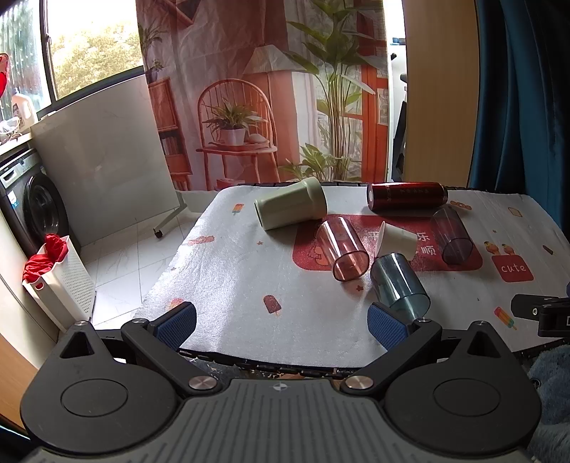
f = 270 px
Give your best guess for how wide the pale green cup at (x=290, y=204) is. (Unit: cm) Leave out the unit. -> 7.7
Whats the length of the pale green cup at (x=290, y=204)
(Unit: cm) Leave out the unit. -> 14.0
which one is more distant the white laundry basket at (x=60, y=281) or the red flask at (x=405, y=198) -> white laundry basket
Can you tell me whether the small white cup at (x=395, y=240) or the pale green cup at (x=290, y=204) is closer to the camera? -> small white cup
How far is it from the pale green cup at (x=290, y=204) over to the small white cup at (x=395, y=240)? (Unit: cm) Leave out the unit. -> 21.5
